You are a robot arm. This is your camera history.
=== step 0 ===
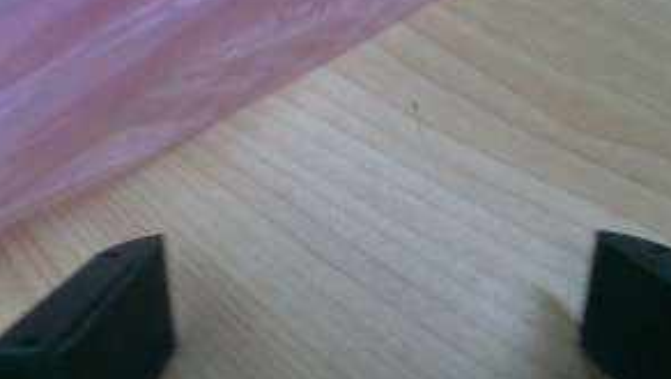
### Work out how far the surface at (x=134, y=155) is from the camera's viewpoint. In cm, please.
12.4 centimeters

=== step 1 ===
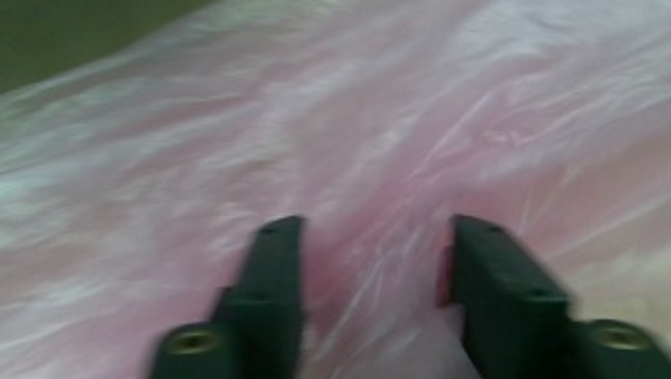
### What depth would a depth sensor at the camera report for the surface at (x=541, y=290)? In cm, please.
7.4 centimeters

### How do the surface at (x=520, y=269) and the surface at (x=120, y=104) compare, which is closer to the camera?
The surface at (x=520, y=269)

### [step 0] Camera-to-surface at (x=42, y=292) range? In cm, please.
10.6 centimeters

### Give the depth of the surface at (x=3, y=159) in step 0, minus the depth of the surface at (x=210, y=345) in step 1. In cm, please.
5.8 centimeters

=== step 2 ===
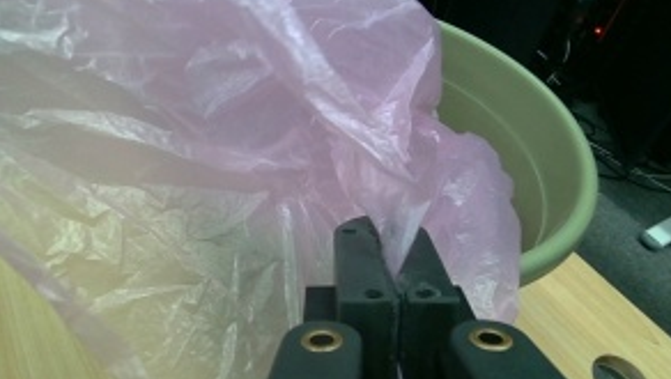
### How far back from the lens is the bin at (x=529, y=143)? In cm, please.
28.1 centimeters

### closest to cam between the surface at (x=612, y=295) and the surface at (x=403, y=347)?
The surface at (x=403, y=347)

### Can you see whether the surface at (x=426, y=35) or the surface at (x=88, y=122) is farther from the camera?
The surface at (x=426, y=35)

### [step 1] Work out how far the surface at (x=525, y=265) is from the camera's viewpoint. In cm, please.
8.1 centimeters

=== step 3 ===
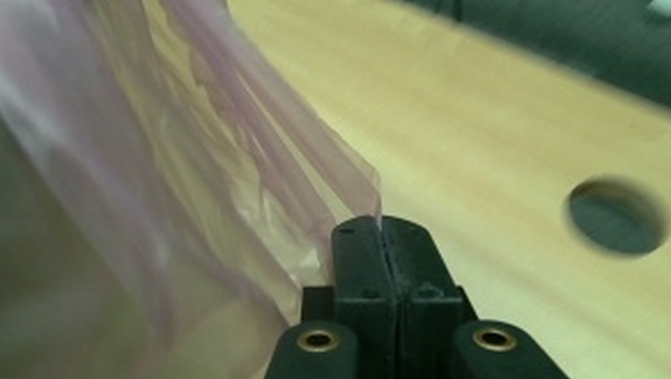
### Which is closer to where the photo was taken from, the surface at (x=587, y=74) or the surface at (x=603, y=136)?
The surface at (x=603, y=136)

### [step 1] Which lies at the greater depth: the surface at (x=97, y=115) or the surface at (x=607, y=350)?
The surface at (x=97, y=115)

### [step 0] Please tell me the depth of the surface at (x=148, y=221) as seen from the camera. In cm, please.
11.5 centimeters

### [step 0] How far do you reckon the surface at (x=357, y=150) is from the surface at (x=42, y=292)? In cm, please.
7.8 centimeters

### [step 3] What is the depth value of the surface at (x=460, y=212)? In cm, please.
26.5 centimeters

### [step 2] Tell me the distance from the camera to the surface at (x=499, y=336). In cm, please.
6.8 centimeters

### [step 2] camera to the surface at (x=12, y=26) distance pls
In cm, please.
15.2 centimeters

